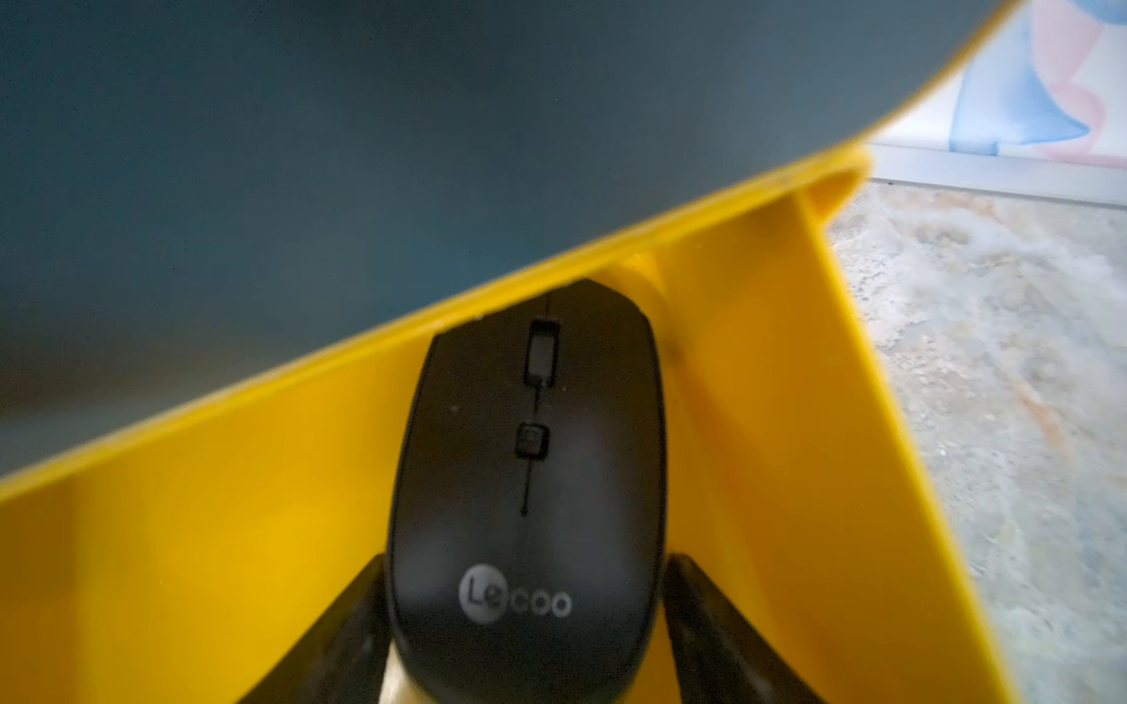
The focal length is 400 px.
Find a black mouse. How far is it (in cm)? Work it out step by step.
Position in the image: (526, 536)
Edge pixels: (395, 491), (665, 491)
Size in the image = 665 − 395 = 270 px
Real size ≈ 5.9 cm
Depth = focal length × real size ÷ size in the image = 400 × 5.9 ÷ 270 = 8.7 cm
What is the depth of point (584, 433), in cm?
9.1
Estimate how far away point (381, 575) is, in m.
0.085
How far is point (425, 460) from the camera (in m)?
0.087
